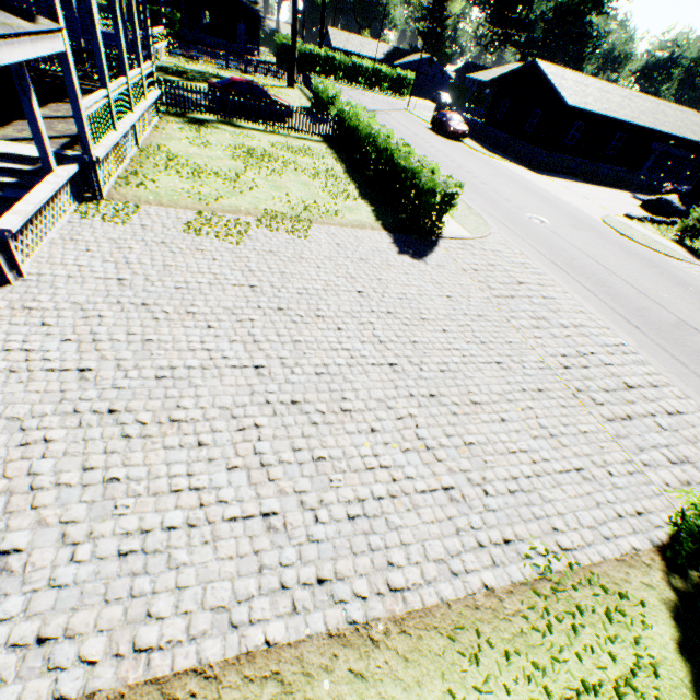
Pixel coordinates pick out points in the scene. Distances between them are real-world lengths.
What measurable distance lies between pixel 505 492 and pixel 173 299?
6.74m

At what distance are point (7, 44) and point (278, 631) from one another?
8646 millimetres

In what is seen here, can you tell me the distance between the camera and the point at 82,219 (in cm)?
830

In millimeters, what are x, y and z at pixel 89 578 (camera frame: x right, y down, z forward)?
(-2555, 2233, 3428)

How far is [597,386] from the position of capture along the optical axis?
7594mm

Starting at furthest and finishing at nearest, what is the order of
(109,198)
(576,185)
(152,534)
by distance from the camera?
1. (576,185)
2. (109,198)
3. (152,534)

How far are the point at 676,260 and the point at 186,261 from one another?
21.3m

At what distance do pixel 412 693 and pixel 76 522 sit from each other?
382 centimetres

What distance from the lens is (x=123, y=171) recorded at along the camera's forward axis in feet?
35.6

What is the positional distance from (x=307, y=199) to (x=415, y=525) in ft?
36.9

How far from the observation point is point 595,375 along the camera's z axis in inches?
310

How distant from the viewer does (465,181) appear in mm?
20016

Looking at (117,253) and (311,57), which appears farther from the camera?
(311,57)

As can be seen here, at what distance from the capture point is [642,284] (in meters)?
13.2

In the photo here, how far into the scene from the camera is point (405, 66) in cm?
5903

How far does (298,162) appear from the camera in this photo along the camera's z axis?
51.4 ft

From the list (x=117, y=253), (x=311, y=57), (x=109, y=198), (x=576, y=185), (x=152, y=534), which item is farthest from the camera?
(x=311, y=57)

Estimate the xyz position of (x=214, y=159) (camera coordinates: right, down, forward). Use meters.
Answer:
(-5.25, -7.42, 13.60)

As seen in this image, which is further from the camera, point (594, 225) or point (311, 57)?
point (311, 57)

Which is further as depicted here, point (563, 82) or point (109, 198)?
point (563, 82)

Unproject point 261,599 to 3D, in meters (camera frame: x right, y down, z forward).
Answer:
(-0.90, 2.56, 3.59)

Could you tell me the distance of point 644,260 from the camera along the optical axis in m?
15.6

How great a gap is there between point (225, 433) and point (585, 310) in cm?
1057
